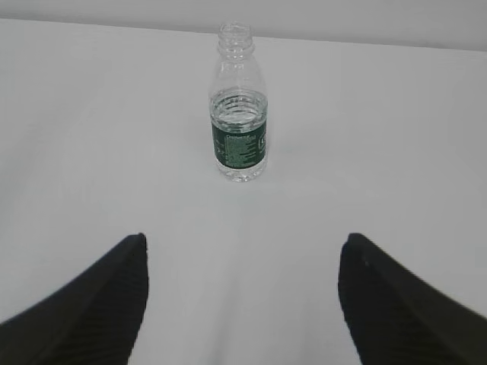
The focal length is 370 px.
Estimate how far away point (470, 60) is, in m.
0.579
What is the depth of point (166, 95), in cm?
53.3
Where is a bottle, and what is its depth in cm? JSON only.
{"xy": [237, 89], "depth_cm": 35.3}
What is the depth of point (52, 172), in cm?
43.8
